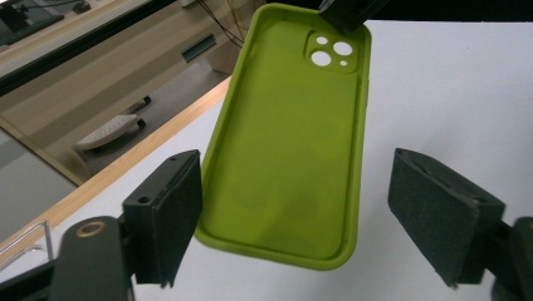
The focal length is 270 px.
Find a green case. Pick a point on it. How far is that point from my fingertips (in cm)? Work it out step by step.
Where the fingertips would meet: at (290, 167), depth ≈ 11.4 cm
Green case: at (282, 164), depth ≈ 14.0 cm
Forward = object depth − fingertip depth = 14.0 − 11.4 = 2.6 cm
Right of the fingertips ≈ -0.2 cm
Down from the fingertips ≈ 0.0 cm
Straight-line distance = √(forward² + right² + down²) = √(2.6² + (-0.2)² + 0.0²) = 2.6 cm
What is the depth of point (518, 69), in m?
0.30
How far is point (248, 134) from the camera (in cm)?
14.6
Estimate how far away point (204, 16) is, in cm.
145.0
